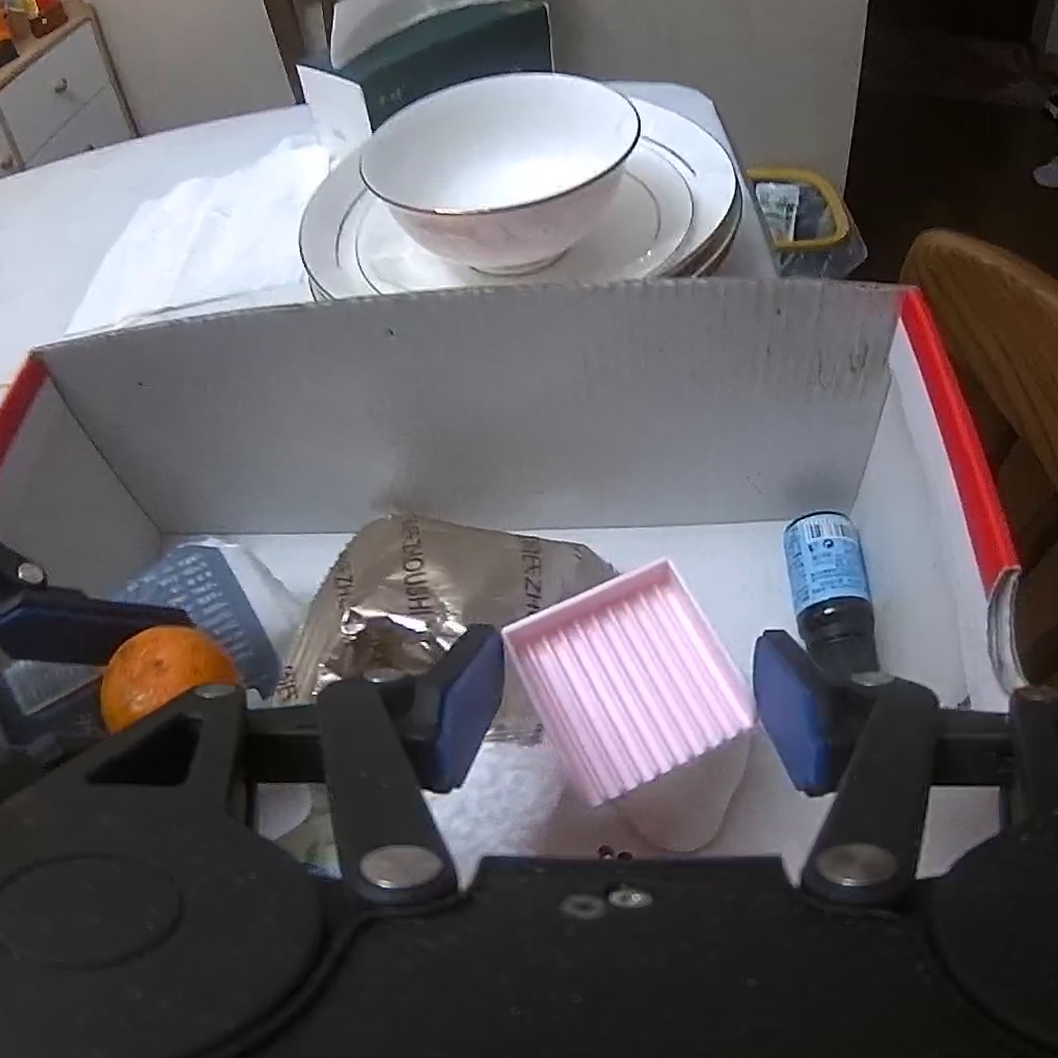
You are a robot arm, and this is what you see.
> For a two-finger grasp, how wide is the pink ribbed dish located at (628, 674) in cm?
4.0 cm
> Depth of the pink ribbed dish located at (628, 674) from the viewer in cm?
15.4 cm
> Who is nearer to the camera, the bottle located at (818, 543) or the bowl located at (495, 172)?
The bottle
